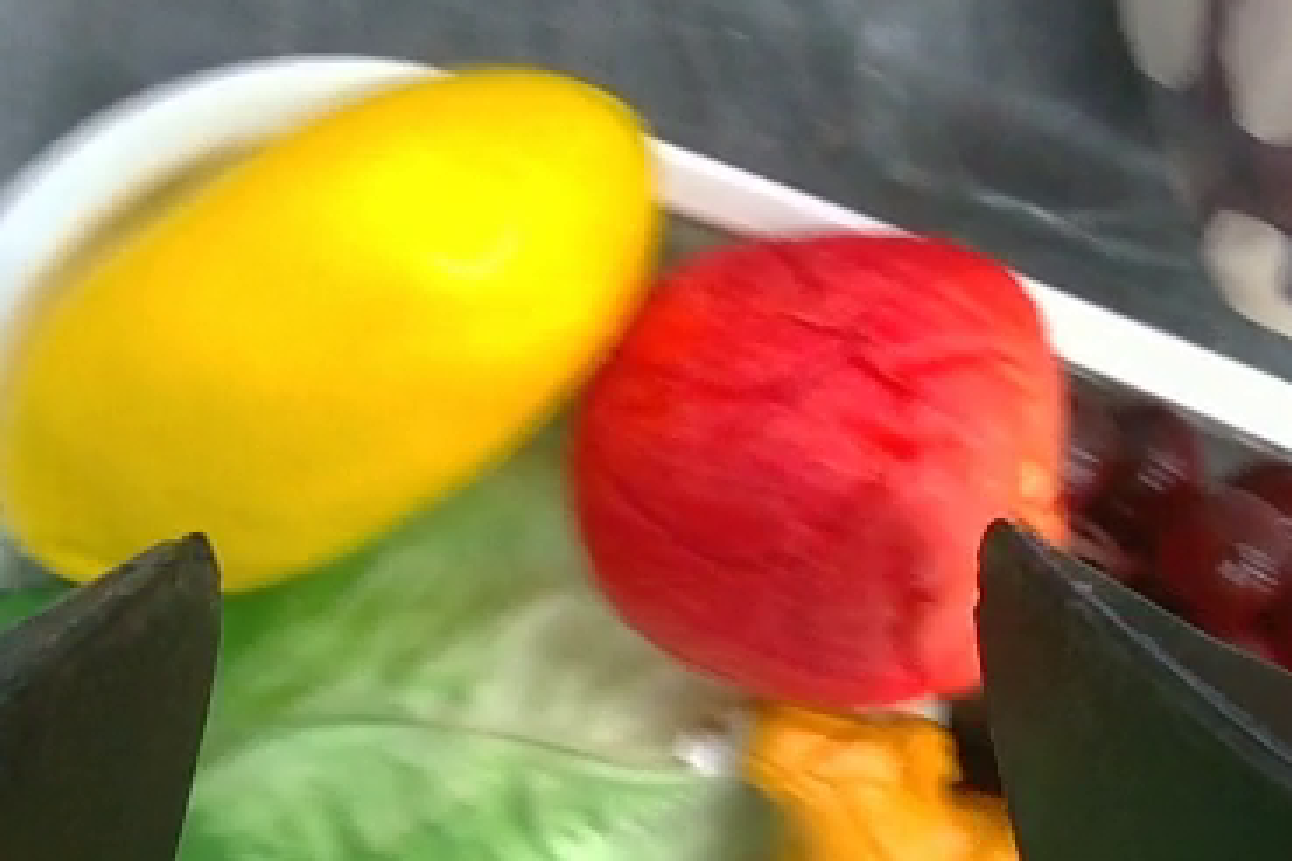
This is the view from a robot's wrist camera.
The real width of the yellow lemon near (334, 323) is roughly 0.051 meters.
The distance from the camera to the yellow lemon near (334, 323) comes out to 0.166 meters.
